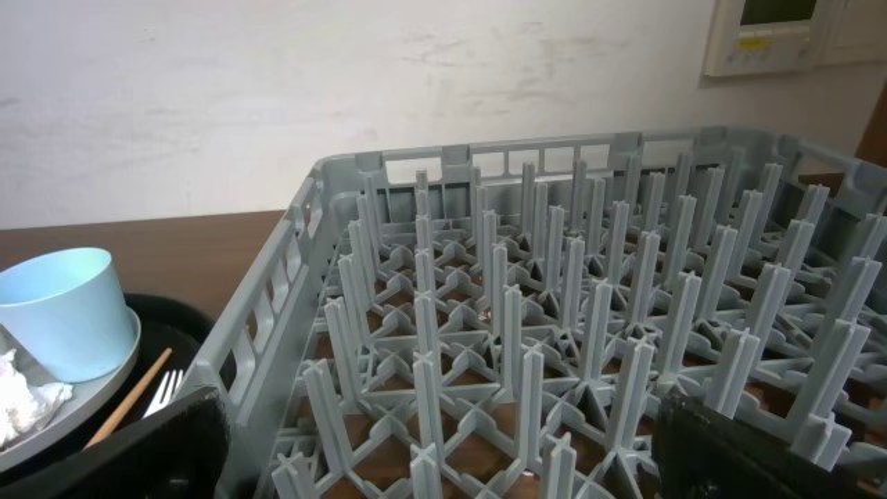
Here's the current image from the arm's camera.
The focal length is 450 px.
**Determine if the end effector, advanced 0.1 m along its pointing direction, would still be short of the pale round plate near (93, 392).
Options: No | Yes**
Yes

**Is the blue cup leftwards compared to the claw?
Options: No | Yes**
Yes

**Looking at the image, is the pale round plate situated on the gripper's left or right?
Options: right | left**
left

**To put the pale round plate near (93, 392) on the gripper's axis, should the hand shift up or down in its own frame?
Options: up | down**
down

